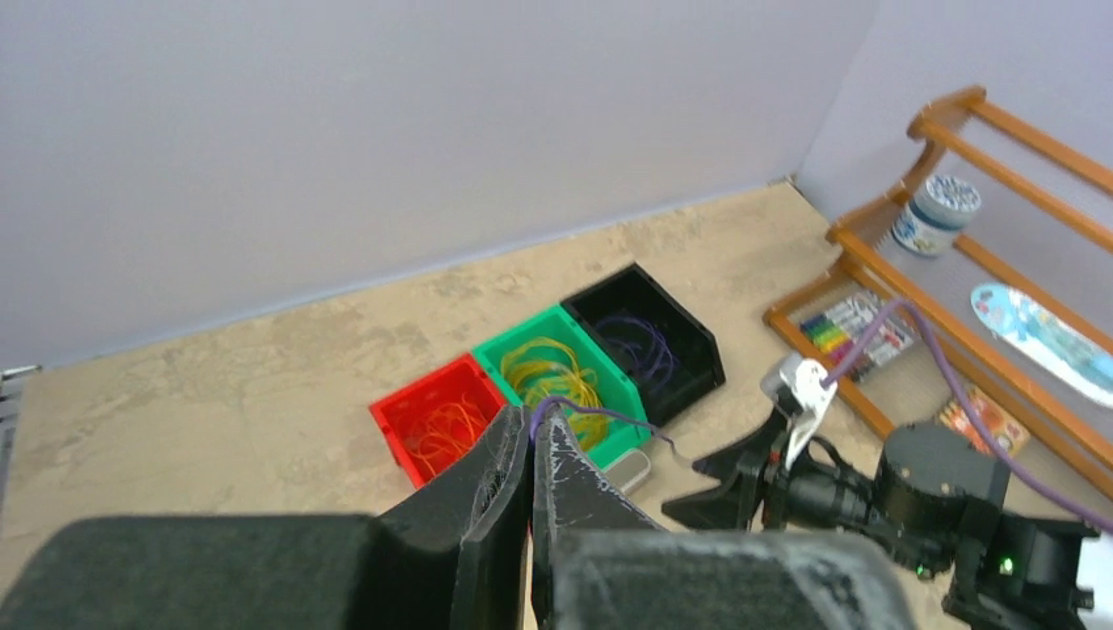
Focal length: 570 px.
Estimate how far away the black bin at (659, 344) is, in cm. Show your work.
Real span ≈ 18.1 cm
Edges: (606, 279), (697, 399)
Span in pixels = sqrt((697 - 606)^2 + (399 - 279)^2) = 151 px
Depth = focal length * real span / span in pixels = 570 * 18.1 / 151 = 68.3 cm
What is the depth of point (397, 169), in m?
0.658
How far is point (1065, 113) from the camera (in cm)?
62.1
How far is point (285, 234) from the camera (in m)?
0.663
